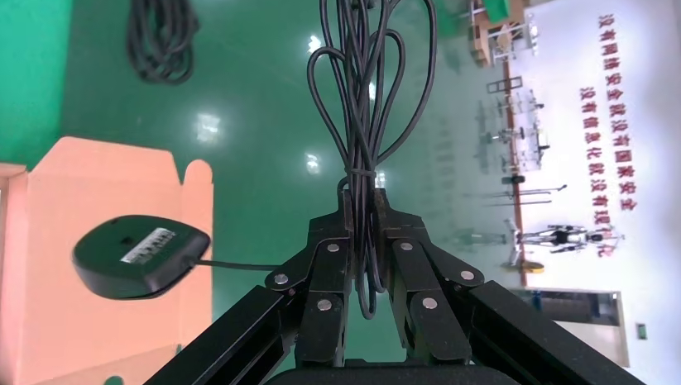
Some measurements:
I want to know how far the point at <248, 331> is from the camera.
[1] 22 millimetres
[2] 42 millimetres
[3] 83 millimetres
3

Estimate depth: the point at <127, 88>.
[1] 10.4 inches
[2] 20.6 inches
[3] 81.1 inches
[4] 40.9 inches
2

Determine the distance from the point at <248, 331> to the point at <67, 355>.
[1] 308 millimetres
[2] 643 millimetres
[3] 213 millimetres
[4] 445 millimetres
4

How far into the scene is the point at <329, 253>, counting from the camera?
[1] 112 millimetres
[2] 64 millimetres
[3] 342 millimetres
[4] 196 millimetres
1

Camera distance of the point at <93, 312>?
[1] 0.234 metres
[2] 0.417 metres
2

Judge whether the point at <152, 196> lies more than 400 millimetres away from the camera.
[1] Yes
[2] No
1

